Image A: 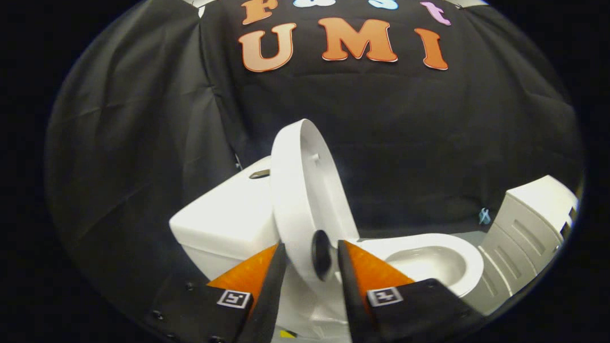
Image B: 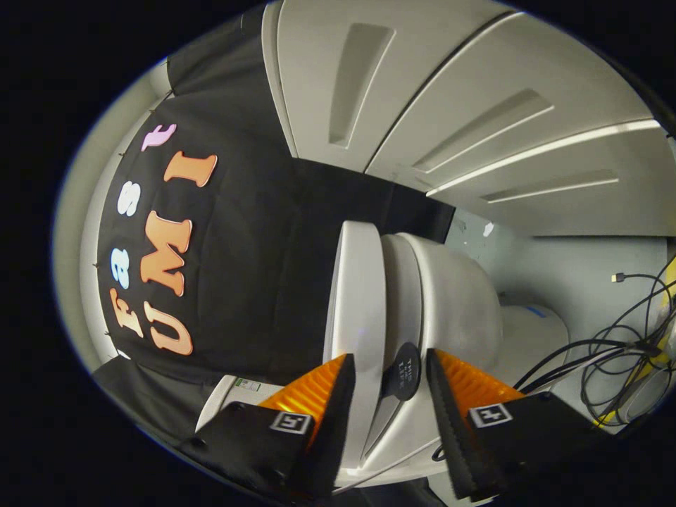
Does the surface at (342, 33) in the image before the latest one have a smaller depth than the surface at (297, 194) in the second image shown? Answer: yes
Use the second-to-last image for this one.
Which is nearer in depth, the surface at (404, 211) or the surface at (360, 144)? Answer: the surface at (360, 144)
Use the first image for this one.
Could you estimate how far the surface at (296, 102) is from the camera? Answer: 0.890 metres
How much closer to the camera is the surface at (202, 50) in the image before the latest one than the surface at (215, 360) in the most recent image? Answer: 0.237 metres
